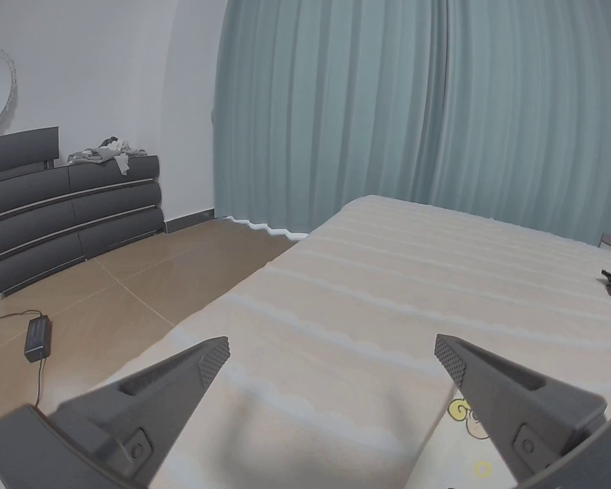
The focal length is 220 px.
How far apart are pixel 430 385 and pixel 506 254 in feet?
1.484

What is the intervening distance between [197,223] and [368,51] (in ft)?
5.671

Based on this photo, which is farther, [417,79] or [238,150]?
[238,150]

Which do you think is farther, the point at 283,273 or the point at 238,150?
the point at 238,150

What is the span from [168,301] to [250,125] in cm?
125.8

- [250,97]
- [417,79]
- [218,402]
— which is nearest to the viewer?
[218,402]

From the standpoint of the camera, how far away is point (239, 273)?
1096 mm

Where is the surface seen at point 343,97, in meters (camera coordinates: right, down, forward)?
(0.207, -0.865, 1.113)

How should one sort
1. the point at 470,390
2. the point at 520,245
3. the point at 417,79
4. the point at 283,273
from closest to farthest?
the point at 470,390 → the point at 283,273 → the point at 520,245 → the point at 417,79

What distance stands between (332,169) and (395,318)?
1211 millimetres

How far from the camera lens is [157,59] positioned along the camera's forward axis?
1.044 meters

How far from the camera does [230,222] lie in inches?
72.26

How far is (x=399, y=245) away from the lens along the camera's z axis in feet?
1.352

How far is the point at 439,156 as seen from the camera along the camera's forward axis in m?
0.969

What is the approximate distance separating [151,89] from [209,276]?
4.393ft

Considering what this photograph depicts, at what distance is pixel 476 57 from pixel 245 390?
4.996 feet

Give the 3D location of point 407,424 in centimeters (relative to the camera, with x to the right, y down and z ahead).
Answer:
(6.5, 12.4, 11.5)

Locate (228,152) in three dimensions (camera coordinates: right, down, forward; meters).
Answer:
(-0.610, -0.705, 1.597)

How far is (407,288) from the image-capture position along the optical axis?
273 mm

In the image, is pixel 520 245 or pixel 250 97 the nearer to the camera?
pixel 520 245

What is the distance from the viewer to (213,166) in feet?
5.576

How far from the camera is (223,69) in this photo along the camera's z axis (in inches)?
53.18

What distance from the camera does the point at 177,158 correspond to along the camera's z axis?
1411 millimetres
